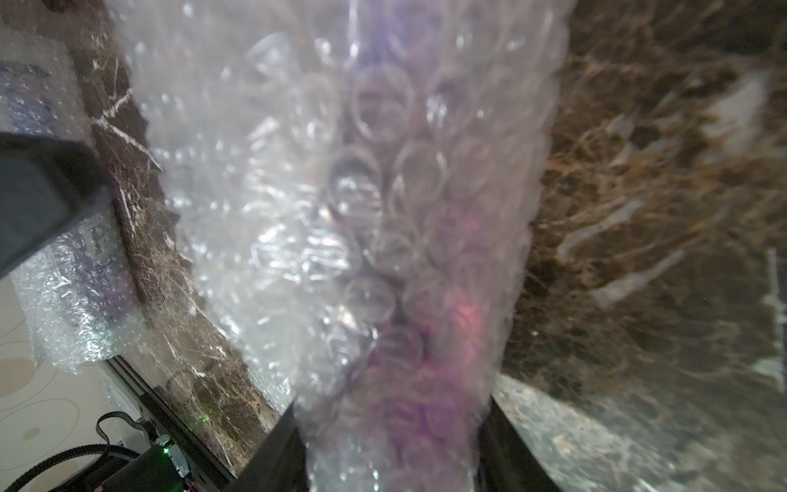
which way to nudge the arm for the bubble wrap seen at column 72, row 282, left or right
left
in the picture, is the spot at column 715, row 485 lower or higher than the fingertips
lower
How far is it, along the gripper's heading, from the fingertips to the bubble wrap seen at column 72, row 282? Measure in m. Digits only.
0.134
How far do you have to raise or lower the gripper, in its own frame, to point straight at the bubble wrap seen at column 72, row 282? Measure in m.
down: 0.046
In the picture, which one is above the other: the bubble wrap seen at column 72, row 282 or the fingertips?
the bubble wrap seen at column 72, row 282
